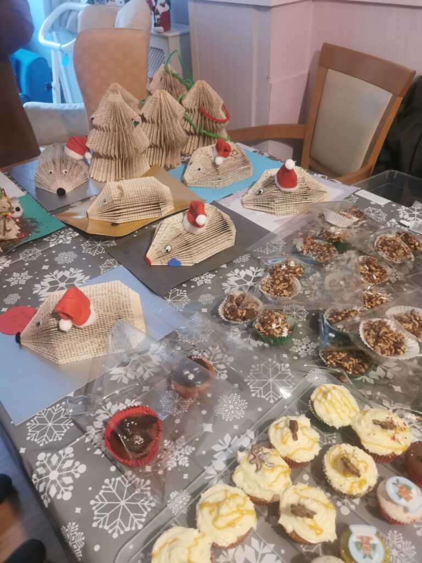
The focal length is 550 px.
[request] What is the maximum extent of the white paper baking cup located at (282, 299) (centimetres)? Digits only.
[reply] 6.6
[request] I need to know which of the chocolate cupcake located at (134, 436) and the white paper baking cup located at (282, 299) is farther from the camera.
[reply] white paper baking cup
[request] gripper aperture needed for the cupcake in paper case located at (226, 515) (centimetres)? Digits only.
[reply] 7.0
